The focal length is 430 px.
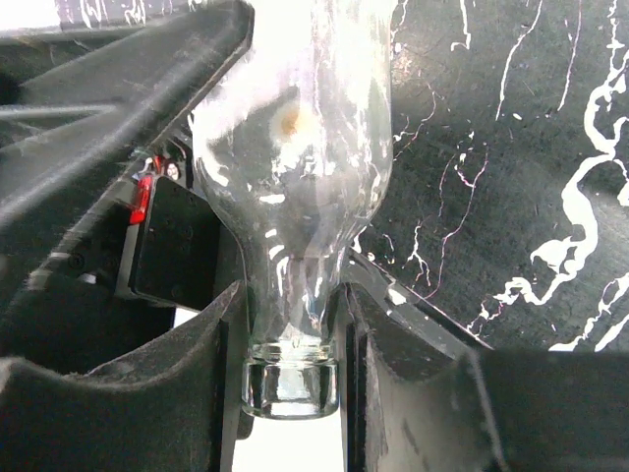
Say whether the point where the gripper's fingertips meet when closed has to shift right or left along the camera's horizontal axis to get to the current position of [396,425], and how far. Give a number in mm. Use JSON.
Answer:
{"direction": "right", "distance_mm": 17}

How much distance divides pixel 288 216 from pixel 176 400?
0.211 ft

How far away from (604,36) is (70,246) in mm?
223

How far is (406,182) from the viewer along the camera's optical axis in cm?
27.1

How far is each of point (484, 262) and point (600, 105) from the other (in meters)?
0.10

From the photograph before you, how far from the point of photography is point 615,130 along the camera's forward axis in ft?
0.59

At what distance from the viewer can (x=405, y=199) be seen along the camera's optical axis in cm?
27.5

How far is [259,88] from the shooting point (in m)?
0.11

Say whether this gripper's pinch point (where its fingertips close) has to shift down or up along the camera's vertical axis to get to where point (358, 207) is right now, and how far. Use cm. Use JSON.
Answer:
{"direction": "up", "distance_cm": 2.7}

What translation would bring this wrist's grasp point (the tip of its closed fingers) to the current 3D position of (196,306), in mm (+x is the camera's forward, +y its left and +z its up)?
(28, 43, -10)

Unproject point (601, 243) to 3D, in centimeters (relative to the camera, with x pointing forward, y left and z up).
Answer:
(19.9, -13.7, -0.3)

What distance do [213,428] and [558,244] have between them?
0.20 m

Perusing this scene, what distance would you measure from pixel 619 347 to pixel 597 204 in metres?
0.07

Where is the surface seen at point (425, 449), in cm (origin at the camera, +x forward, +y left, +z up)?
(5.0, -1.3, -2.6)

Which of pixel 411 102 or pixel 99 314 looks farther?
pixel 411 102

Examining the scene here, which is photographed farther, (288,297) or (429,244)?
(429,244)

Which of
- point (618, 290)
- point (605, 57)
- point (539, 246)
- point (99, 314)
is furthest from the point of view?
point (539, 246)

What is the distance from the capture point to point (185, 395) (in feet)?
0.23

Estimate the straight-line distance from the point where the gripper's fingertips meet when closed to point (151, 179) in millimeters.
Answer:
75

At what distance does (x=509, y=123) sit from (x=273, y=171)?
151 mm

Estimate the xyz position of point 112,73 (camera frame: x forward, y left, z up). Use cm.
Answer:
(10.1, 4.8, 3.8)

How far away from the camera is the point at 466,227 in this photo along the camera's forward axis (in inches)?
9.85

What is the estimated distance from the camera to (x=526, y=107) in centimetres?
20.5

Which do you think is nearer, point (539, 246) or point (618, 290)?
point (618, 290)

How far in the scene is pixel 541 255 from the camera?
0.730 feet

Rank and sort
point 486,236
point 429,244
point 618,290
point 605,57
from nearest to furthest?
1. point 605,57
2. point 618,290
3. point 486,236
4. point 429,244

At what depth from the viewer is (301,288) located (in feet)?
0.41
